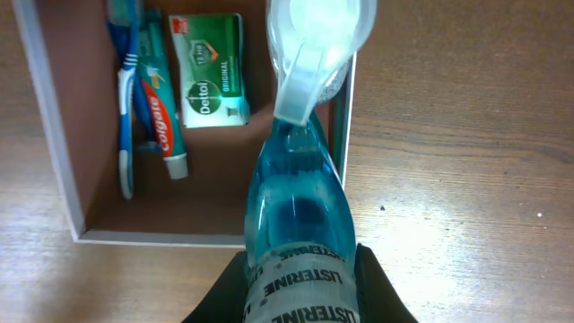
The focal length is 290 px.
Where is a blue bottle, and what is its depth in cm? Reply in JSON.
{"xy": [300, 230], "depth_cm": 8.6}
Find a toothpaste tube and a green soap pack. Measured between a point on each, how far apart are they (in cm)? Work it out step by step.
Toothpaste tube: at (152, 62), depth ≈ 24.2 cm
Green soap pack: at (206, 34), depth ≈ 22.2 cm
Gap in the image plane ≈ 5.2 cm
Depth gap = 24.2 − 22.2 = 2.0 cm
Total distance = √(gap in the image plane² + depth gap²) = √(5.2² + 2.0²) = 5.6 cm
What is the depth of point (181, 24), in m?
0.22
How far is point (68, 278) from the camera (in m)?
0.33
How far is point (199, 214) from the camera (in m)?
0.26
